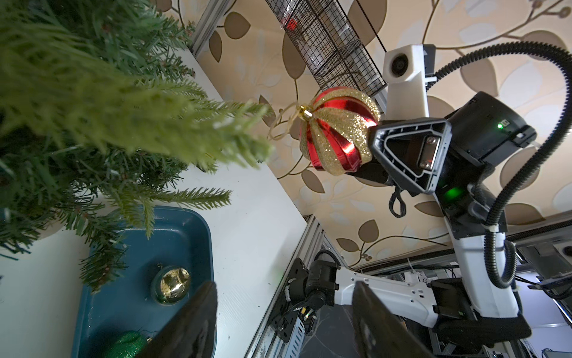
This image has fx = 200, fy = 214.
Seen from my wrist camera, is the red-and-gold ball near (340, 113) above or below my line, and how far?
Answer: 5.8 cm up
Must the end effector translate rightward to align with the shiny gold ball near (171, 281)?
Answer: no
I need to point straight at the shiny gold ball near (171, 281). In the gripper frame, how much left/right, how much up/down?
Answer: 18.1 cm left and 19.2 cm down
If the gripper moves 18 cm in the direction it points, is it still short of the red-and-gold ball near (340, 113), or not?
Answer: no
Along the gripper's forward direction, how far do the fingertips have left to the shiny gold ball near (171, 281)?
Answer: 15.1 cm
